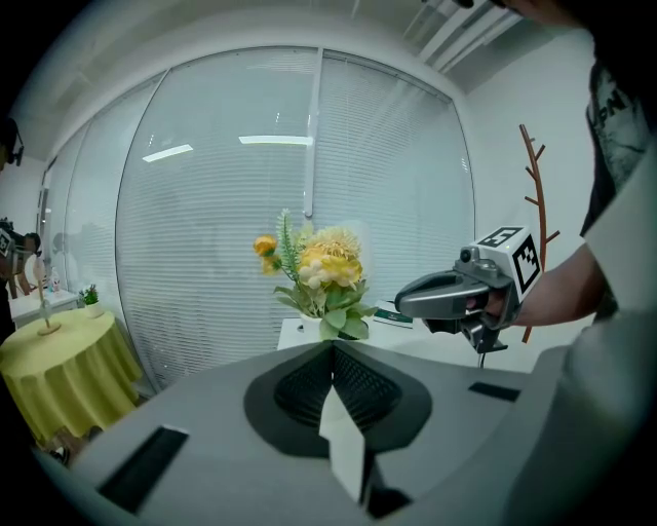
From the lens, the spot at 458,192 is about 0.745 m away.
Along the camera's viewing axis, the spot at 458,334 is 0.444 m out.
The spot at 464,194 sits 0.756 m from the camera.
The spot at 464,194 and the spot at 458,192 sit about 0.068 m from each other.
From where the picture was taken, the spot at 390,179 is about 0.664 m away.
